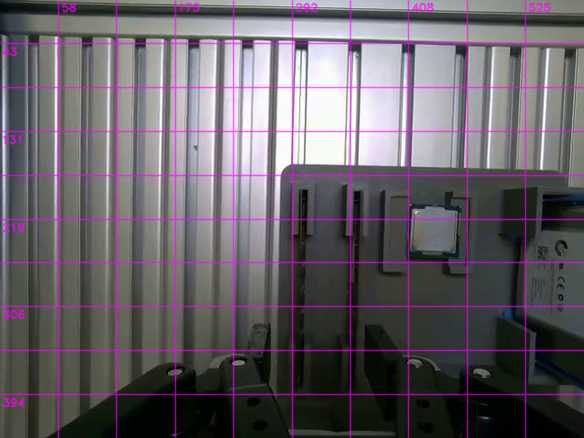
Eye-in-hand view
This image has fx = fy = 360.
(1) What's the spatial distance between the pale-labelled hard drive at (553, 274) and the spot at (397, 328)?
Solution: Approx. 4.1 in
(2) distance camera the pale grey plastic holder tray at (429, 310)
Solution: Approx. 10.3 in
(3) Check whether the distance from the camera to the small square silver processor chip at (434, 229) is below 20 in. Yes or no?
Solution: Yes
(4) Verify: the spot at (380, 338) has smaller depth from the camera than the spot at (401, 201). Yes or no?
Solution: Yes
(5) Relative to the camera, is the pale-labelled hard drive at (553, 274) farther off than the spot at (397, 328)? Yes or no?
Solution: No
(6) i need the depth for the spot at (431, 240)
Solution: Approx. 9.8 in
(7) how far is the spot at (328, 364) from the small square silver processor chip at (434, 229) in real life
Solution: Approx. 4.9 in
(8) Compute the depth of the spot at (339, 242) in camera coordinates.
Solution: Approx. 10.2 in
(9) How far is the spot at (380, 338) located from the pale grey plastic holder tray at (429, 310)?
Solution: Approx. 5.8 in
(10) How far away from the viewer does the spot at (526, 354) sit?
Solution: Approx. 9.0 in
